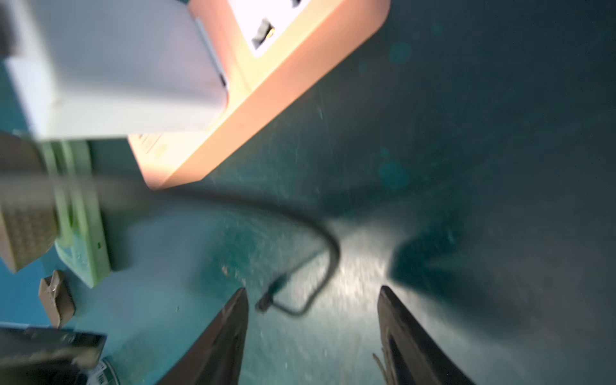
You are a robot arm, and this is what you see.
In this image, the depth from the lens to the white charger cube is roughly 2.3 in.
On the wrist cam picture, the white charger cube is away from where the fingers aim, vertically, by 3.4 in up.
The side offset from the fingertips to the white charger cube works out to 2.1 in to the left.
